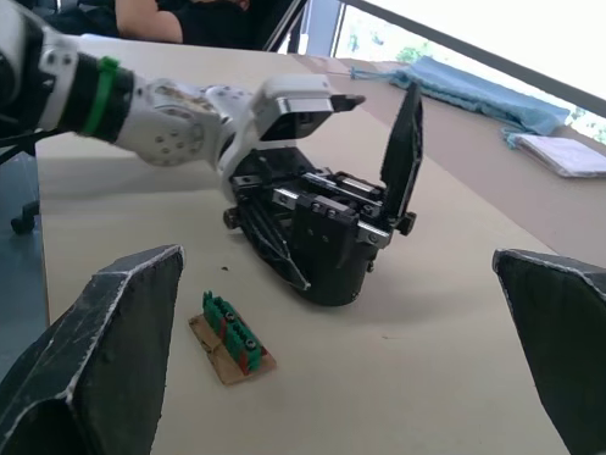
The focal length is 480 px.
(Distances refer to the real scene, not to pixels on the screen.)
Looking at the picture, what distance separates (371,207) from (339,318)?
70mm

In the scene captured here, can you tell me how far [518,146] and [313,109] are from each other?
1.463ft

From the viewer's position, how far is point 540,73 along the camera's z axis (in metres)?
0.971

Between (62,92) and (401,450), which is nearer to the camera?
(401,450)

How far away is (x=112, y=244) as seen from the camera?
1.017ft

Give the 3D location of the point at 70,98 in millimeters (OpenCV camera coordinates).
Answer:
(-153, -85, 315)

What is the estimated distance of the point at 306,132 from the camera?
0.327 metres

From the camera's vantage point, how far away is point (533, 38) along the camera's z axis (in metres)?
0.989

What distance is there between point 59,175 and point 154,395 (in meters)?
0.330

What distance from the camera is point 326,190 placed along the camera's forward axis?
0.978 ft

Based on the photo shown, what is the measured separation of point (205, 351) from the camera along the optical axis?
25.4 centimetres

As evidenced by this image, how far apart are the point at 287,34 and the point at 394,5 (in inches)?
12.89

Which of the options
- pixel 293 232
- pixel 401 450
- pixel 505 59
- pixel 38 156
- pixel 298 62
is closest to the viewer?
pixel 401 450

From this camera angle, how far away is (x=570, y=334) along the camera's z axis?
78mm

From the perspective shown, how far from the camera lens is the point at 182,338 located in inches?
10.14

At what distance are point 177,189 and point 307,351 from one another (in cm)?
18.3

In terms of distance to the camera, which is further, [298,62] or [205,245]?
[298,62]

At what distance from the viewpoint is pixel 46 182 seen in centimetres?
35.3

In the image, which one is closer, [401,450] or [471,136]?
[401,450]

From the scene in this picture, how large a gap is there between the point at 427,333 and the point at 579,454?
0.727 feet

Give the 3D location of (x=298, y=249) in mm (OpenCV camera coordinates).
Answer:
(-2, 13, 290)

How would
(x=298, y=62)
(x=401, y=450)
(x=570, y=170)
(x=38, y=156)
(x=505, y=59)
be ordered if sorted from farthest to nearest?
(x=505, y=59) > (x=298, y=62) > (x=570, y=170) > (x=38, y=156) > (x=401, y=450)

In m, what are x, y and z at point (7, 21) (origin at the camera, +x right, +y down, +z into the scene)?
(-0.170, -0.119, 0.273)
